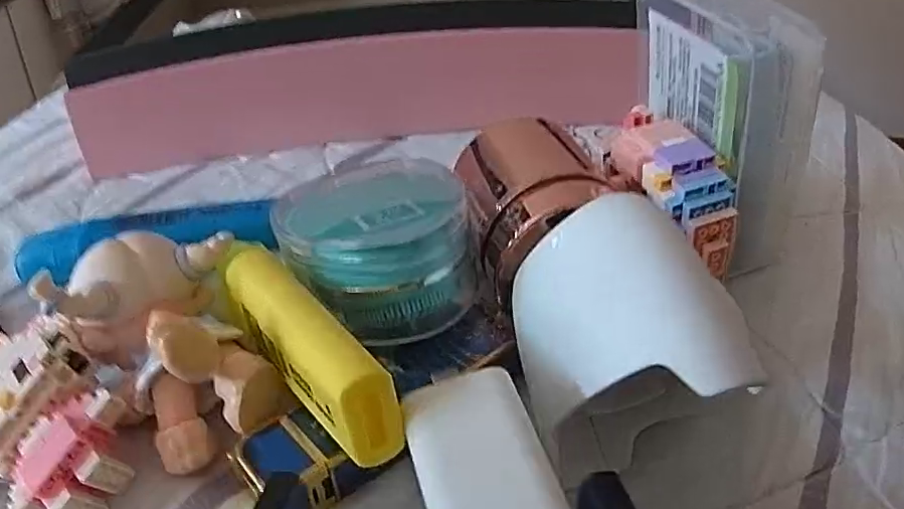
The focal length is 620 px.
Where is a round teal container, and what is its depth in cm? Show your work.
Position in the image: (373, 258)
Edges: (294, 273), (473, 230)
Apparent size = √((473 − 294)² + (273 − 230)²) = 184 px
Actual size ≈ 4.7 cm
Depth = focal length × actual size / apparent size = 620 × 4.7 / 184 = 15.8 cm
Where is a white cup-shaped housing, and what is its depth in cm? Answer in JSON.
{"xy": [629, 308], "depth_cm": 11.7}
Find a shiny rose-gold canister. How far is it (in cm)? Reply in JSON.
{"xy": [529, 177], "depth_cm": 16.5}
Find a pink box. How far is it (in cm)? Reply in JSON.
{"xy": [353, 107], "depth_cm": 24.6}
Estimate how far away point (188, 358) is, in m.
0.120
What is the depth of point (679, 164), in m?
0.154
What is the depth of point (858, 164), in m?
0.245
